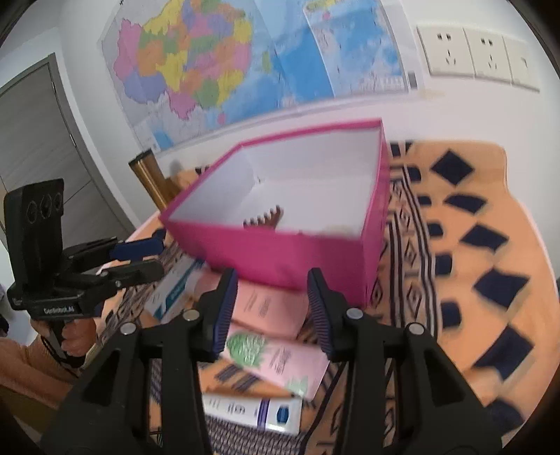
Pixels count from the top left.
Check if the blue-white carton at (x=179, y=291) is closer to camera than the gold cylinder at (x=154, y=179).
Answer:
yes
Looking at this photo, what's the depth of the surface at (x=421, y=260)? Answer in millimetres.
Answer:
196
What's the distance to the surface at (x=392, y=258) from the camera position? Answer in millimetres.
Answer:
220
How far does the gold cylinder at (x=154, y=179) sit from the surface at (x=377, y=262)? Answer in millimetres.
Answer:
591
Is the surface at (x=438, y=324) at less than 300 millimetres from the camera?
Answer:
yes
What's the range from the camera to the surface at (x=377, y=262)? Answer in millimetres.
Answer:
207
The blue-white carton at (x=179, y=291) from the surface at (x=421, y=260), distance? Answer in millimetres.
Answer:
318
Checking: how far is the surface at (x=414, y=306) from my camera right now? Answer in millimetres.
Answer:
162
